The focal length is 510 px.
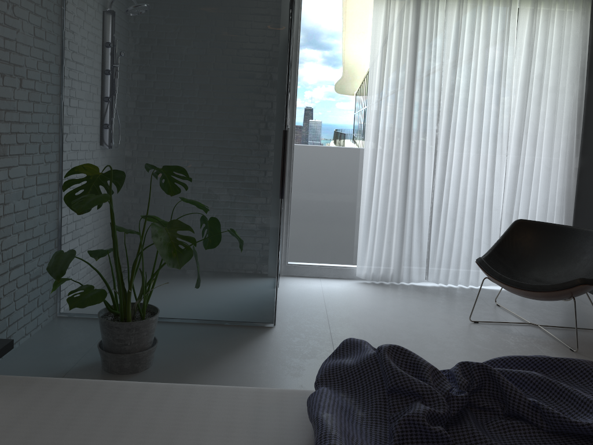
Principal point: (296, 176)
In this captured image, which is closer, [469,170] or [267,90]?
[267,90]

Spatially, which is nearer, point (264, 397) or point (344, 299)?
point (264, 397)

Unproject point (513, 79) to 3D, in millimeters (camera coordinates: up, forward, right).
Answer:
(825, 4320, 1836)

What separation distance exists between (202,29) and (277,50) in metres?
0.48

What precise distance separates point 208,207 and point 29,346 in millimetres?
1234

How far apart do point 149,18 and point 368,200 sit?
7.52ft

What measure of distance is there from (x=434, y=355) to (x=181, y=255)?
5.47 feet

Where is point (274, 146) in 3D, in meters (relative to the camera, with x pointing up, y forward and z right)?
(0.19, 3.22, -0.14)

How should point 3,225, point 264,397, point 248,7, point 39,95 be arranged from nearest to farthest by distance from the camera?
point 264,397 < point 3,225 < point 39,95 < point 248,7

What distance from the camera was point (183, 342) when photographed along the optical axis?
2996 millimetres

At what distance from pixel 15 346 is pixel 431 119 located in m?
3.39

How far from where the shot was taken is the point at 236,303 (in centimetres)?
330

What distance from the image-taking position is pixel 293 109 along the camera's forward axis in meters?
4.39

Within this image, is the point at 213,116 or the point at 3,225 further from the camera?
the point at 213,116

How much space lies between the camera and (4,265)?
2645 millimetres

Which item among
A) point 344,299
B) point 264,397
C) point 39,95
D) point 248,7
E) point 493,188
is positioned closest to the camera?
point 264,397

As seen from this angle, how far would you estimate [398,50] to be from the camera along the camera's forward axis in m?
4.26

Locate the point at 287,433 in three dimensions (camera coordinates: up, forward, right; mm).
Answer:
(-696, 1386, -24)

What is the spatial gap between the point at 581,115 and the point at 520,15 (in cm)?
99

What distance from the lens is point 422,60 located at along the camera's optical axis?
429 cm

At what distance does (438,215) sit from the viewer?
438 cm

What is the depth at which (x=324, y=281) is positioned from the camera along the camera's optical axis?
441 centimetres

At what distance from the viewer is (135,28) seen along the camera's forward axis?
10.3 ft
